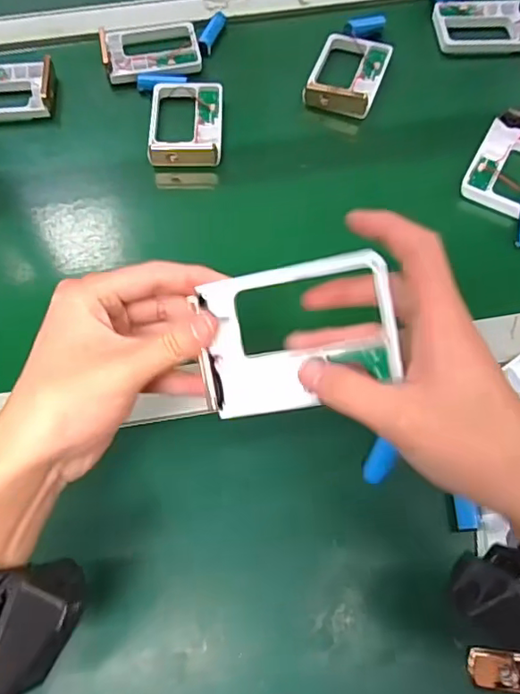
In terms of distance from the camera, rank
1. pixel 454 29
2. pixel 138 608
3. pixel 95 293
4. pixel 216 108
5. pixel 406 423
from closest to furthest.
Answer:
pixel 406 423, pixel 95 293, pixel 138 608, pixel 216 108, pixel 454 29

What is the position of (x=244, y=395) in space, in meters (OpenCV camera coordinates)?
(-0.008, 0.025, 0.285)

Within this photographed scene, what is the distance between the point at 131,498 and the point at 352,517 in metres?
0.153

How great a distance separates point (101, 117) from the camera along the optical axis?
22.56 inches

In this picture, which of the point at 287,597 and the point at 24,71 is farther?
the point at 24,71

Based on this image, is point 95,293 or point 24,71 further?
point 24,71

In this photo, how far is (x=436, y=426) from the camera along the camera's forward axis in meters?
0.237

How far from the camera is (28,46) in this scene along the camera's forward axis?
602 millimetres

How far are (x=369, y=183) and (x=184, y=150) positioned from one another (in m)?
0.174

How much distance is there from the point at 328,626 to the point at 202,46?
1.846 ft

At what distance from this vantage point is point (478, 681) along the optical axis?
336mm

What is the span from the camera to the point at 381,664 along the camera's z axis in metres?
0.347

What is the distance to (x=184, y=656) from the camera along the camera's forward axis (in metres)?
0.343

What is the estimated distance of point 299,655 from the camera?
351 millimetres

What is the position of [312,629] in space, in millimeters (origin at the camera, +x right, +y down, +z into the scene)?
(34, 184, 357)

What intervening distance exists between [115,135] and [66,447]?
413 millimetres

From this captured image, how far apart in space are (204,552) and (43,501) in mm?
141

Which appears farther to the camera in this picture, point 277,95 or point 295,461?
point 277,95

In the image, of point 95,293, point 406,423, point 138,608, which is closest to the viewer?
point 406,423

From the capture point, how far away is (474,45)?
24.01 inches

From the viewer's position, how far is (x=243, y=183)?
0.538 meters

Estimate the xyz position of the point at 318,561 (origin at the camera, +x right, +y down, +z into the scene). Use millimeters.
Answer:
(40, 146, 374)

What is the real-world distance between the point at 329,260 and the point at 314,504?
0.187 meters
